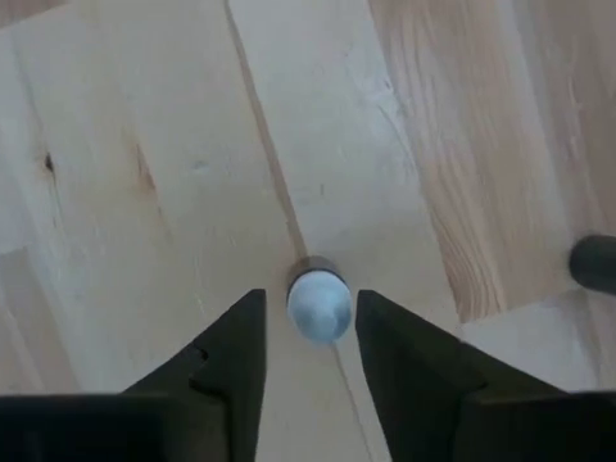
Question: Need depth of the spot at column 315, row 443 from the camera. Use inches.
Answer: 6.0 inches

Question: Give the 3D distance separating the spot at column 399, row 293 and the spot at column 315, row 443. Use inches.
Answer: 2.5 inches

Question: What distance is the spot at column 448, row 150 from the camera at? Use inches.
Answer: 5.7 inches

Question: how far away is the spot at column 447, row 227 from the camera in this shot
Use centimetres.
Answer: 14.7 centimetres

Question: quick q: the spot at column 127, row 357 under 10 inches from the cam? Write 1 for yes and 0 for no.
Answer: 1

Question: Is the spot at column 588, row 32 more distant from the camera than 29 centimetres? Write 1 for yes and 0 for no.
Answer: 0

